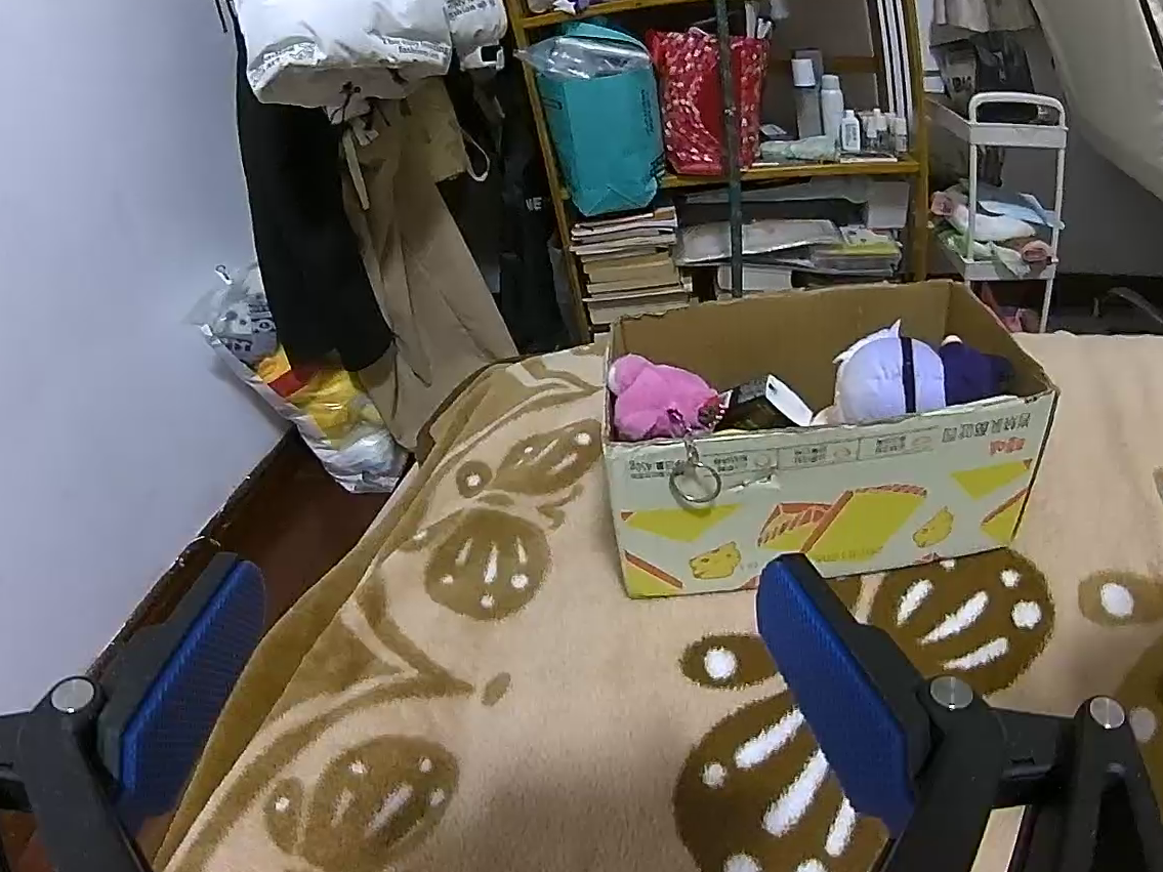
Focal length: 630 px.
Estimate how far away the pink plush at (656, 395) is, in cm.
30.9
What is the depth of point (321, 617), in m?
0.428
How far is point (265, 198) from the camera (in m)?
0.932
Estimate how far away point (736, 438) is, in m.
0.266
